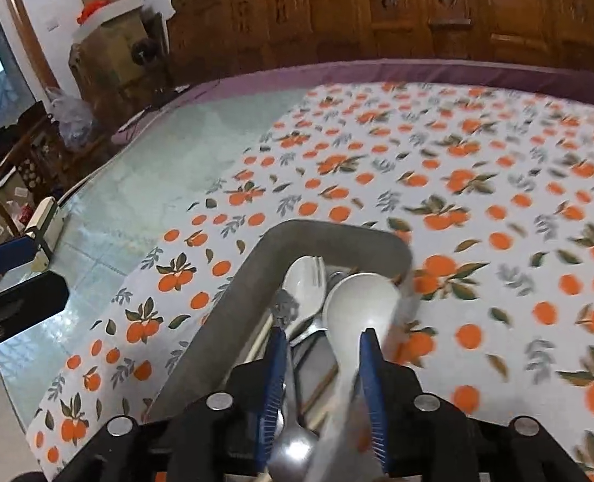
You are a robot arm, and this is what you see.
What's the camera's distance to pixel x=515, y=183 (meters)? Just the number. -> 0.305
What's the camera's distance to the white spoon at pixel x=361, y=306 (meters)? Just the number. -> 0.221
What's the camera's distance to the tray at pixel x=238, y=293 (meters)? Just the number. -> 0.252
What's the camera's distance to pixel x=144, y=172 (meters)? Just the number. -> 0.634
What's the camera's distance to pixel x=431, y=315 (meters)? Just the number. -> 0.234
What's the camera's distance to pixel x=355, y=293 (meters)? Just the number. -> 0.227
